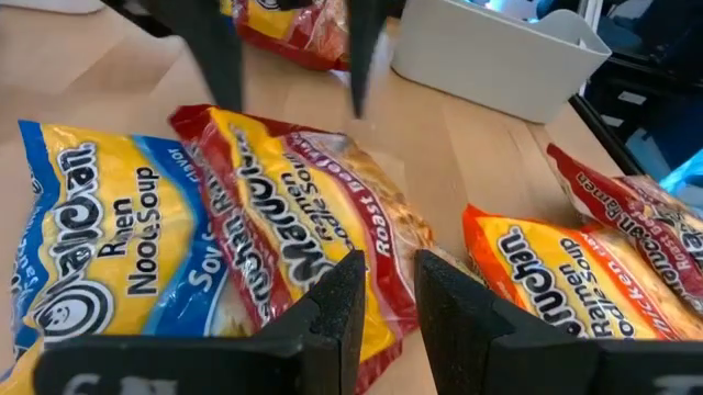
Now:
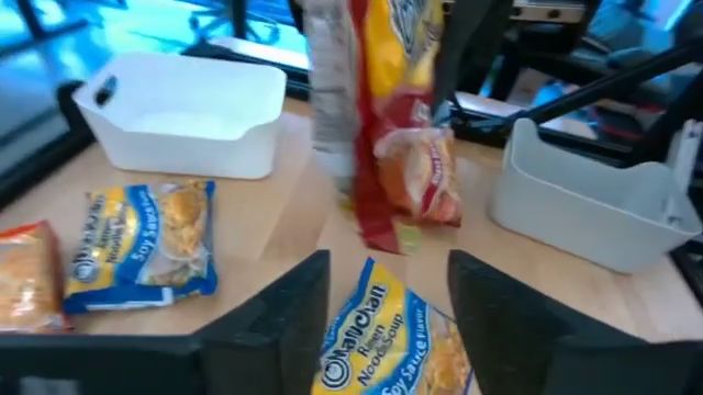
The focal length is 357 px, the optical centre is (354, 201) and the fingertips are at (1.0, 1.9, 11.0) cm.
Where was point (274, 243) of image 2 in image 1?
[91, 77]
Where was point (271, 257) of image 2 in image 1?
[85, 90]
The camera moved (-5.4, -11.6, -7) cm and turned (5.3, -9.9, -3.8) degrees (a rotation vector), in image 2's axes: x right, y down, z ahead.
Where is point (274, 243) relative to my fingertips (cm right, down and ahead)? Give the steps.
Match in image 1: (91, 77)
Lens distortion: small
Corrected for the turn = (91, 77) rotated by (-5.3, 9.9, 3.8) degrees = (188, 110)
Parallax in y = 110 - 243 = -133 px
Pixels from centre = 110 - 201 = -91 px
Depth = (focal length * move down - pixels from centre * move ahead) / parallax = (357 * (-11.6) - (-91) * (-7)) / (-133) = (-4141.2 - 637) / (-133) = -4778.2 / (-133) = 35.9 cm
Right of the camera = (x - centre x) * depth / focal length = (274 - 354) * 35.9 / 357 = -8.0 cm
Down from the camera = (y - centre y) * depth / focal length = (243 - 201) * 35.9 / 357 = 4.2 cm
Offset = (right, down, depth) - fingertips = (-8.0, 4.2, 35.9) - (1.0, 1.9, 11.0) = (-9.0, 2.3, 24.9) cm
Would the fingertips close on that exact spot? no
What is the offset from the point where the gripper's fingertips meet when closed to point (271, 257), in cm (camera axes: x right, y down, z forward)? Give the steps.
Match in image 1: (85, 90)
Lens distortion: small
Corrected for the turn = (85, 90) rotated by (-5.3, 9.9, 3.8) degrees = (182, 121)
Parallax in y = 121 - 257 = -136 px
Pixels from centre = 121 - 201 = -80 px
Depth = (focal length * move down - pixels from centre * move ahead) / parallax = (357 * (-11.6) - (-80) * (-7)) / (-136) = (-4141.2 - 560) / (-136) = -4701.2 / (-136) = 34.6 cm
Right of the camera = (x - centre x) * depth / focal length = (271 - 354) * 34.6 / 357 = -8.0 cm
Down from the camera = (y - centre y) * depth / focal length = (257 - 201) * 34.6 / 357 = 5.4 cm
Offset = (right, down, depth) - fingertips = (-8.0, 5.4, 34.6) - (1.0, 1.9, 11.0) = (-9.0, 3.5, 23.6) cm
Would the fingertips close on that exact spot? no
